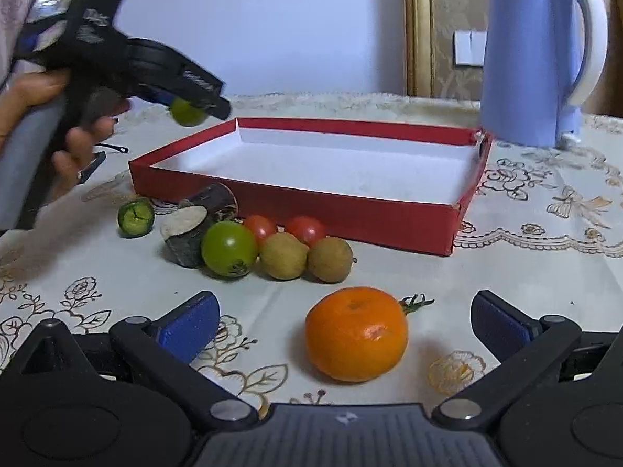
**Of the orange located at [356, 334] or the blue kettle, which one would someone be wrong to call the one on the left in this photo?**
the blue kettle

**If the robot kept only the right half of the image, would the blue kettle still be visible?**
yes

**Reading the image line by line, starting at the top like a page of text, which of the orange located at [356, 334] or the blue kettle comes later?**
the orange

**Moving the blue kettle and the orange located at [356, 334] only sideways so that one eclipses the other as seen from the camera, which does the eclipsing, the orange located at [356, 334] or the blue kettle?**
the orange

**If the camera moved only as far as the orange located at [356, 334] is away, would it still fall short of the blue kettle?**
yes

